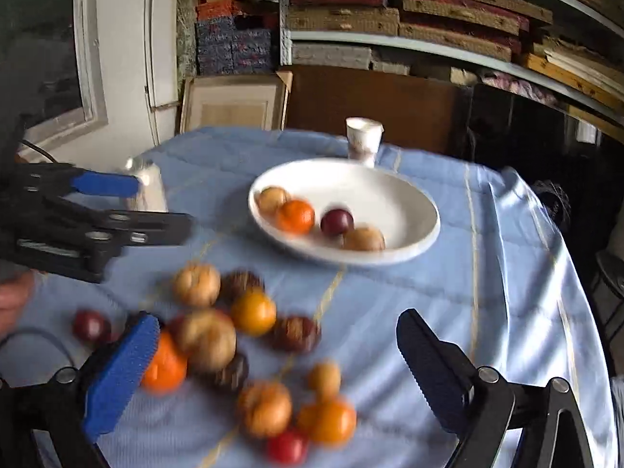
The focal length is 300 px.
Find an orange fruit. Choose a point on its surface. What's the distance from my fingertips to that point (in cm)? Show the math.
Where the fingertips would meet: at (281, 311), depth ≈ 12.9 cm
Orange fruit: at (294, 217), depth ≈ 34.1 cm
Forward = object depth - fingertip depth = 34.1 - 12.9 = 21.2 cm
Right of the fingertips ≈ 1.7 cm
Down from the fingertips ≈ -5.1 cm
Straight-line distance = √(forward² + right² + down²) = √(21.2² + 1.7² + (-5.1)²) = 21.9 cm
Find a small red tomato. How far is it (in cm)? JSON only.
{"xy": [286, 450], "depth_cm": 14.9}
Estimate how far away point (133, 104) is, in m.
1.365
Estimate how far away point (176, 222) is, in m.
0.157
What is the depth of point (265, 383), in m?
0.194
